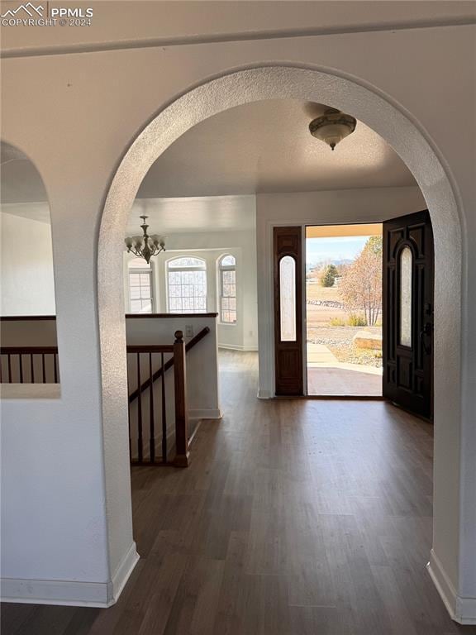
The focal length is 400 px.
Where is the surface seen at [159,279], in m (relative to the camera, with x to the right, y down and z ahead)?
(-1.80, -0.87, 9.13)

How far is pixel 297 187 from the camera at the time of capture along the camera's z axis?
4559 millimetres

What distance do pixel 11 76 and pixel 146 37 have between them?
0.59 m

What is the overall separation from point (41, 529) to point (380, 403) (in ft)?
12.7

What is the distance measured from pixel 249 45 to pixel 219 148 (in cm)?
177

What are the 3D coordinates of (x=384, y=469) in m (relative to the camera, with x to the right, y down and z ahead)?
(1.10, 1.14, 2.97)

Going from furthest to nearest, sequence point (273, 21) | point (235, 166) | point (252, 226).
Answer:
point (252, 226), point (235, 166), point (273, 21)

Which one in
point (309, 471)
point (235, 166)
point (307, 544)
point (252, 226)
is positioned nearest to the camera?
point (307, 544)

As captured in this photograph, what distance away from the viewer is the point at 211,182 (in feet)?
14.1

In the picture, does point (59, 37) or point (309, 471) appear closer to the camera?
point (59, 37)

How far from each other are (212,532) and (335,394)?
3201 millimetres

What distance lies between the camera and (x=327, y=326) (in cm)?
904

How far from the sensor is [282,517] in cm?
238

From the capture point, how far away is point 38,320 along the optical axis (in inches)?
172

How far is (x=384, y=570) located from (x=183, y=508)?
1.20 meters

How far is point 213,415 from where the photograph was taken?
427cm

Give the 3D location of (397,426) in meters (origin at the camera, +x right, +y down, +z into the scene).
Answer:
(1.56, 1.06, 3.88)

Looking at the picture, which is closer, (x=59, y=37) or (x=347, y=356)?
(x=59, y=37)

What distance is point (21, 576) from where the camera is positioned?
1.78 meters

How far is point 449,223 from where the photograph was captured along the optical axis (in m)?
1.64

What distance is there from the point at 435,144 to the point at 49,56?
1.59 m

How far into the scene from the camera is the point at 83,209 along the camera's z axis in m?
1.63
